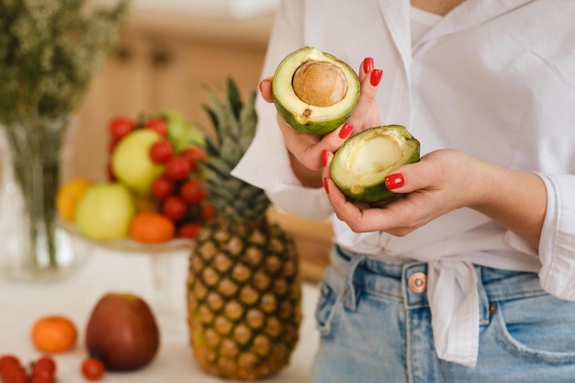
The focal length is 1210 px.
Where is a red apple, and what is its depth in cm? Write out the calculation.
Pixel: (122, 332)
Edge pixels: (110, 292), (133, 369)
Apparent span = √((133 - 110)² + (369 - 292)²) = 80 px
Actual span ≈ 8.5 cm
Depth = focal length · actual span / apparent span = 1210 · 8.5 / 80 = 128.6 cm
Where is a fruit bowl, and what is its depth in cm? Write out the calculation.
Pixel: (131, 243)
Edge pixels: (61, 225), (190, 248)
Apparent span = √((190 - 61)² + (248 - 225)²) = 131 px
Actual span ≈ 15.0 cm
Depth = focal length · actual span / apparent span = 1210 · 15.0 / 131 = 138.5 cm
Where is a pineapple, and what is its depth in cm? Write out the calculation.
Pixel: (240, 264)
Edge pixels: (229, 79), (248, 379)
Apparent span = √((248 - 229)² + (379 - 79)²) = 301 px
Actual span ≈ 31.4 cm
Depth = focal length · actual span / apparent span = 1210 · 31.4 / 301 = 126.2 cm
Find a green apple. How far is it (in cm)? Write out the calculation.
Pixel: (137, 161)
Edge pixels: (135, 190), (140, 129)
Apparent span = √((140 - 135)² + (190 - 129)²) = 61 px
Actual span ≈ 7.3 cm
Depth = focal length · actual span / apparent span = 1210 · 7.3 / 61 = 144.8 cm
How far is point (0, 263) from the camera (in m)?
1.574
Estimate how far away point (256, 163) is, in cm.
114.5
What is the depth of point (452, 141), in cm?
110.1
